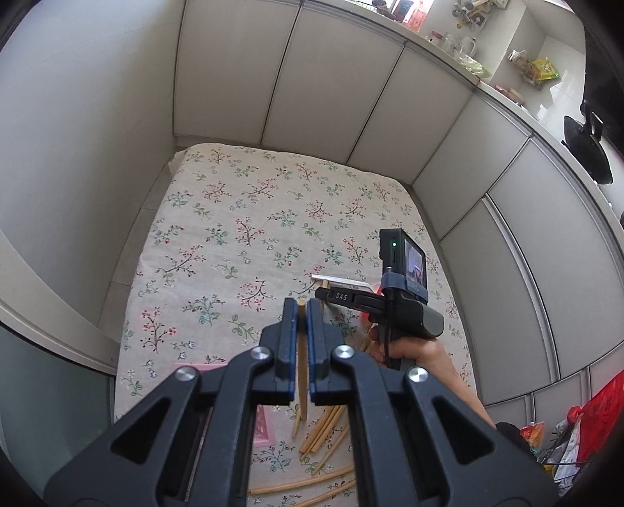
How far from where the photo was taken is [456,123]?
31.05 inches

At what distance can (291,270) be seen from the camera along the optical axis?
360mm

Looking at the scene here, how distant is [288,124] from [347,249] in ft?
2.118

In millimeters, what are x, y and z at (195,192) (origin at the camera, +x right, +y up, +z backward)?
(-185, 93, -389)

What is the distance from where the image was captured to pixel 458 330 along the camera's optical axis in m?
0.375

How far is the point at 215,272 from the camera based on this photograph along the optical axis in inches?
12.52

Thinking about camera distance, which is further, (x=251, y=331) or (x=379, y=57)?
(x=379, y=57)

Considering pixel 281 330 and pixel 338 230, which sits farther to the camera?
pixel 338 230

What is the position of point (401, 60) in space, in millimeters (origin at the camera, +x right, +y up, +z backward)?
(364, 662, -609)

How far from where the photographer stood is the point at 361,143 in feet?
3.013

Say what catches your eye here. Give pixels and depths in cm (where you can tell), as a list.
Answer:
- pink perforated basket [261, 425]
- floral cloth [234, 242]: 35.8 cm
- wooden chopstick [302, 362]

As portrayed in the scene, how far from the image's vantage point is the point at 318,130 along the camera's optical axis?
2.853 feet

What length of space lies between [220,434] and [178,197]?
1.324 ft

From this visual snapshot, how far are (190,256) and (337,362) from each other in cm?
30.6

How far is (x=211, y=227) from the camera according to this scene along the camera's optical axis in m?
0.360

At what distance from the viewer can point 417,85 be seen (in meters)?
0.688

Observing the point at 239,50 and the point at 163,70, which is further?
the point at 239,50

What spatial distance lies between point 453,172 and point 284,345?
1063 mm
